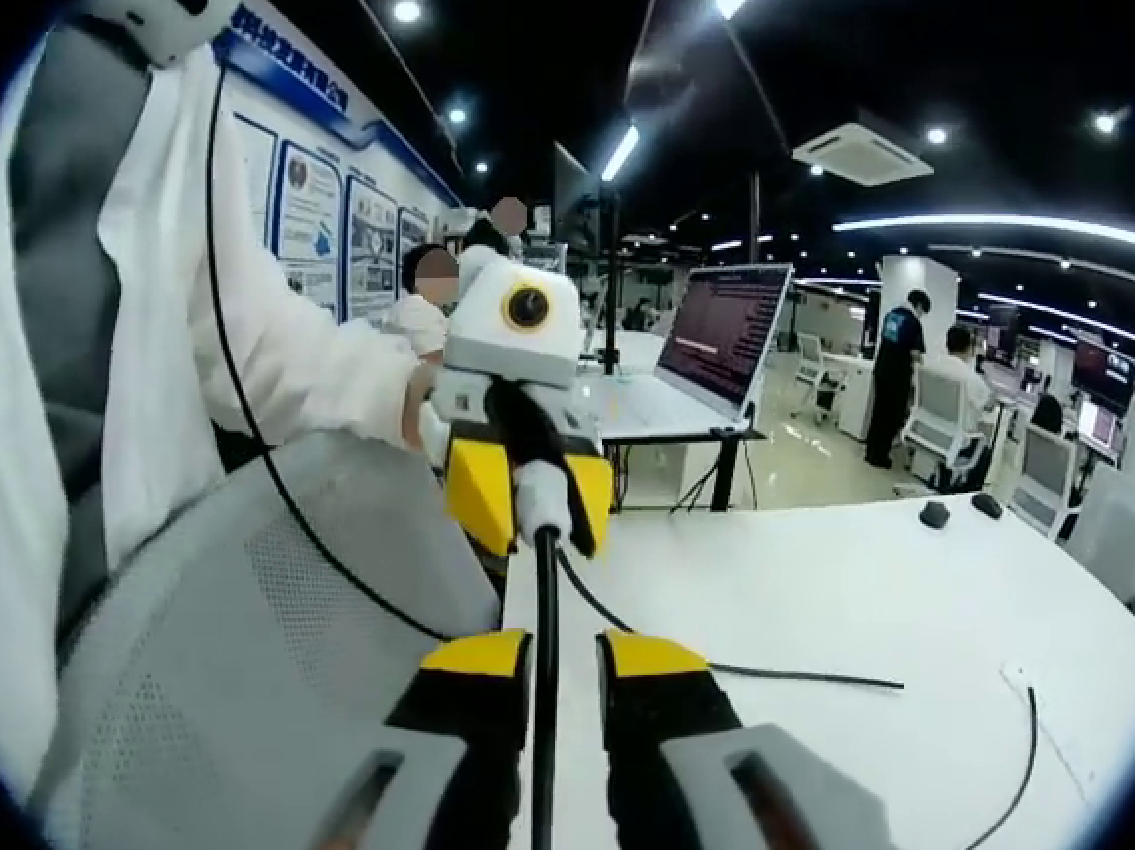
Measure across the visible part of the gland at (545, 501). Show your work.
Actual span ≈ 2.1 cm
Edges: (514, 505), (568, 499)
Apparent span = √((568 - 514)² + (505 - 499)²) = 54 px
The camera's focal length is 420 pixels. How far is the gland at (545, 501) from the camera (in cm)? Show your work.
Depth = focal length × actual span / apparent span = 420 × 2.1 / 54 = 16.3 cm
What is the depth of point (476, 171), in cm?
418.0
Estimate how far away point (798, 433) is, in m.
3.620
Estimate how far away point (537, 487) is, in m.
0.163
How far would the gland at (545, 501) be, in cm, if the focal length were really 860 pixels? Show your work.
Depth = focal length × actual span / apparent span = 860 × 2.1 / 54 = 33.4 cm
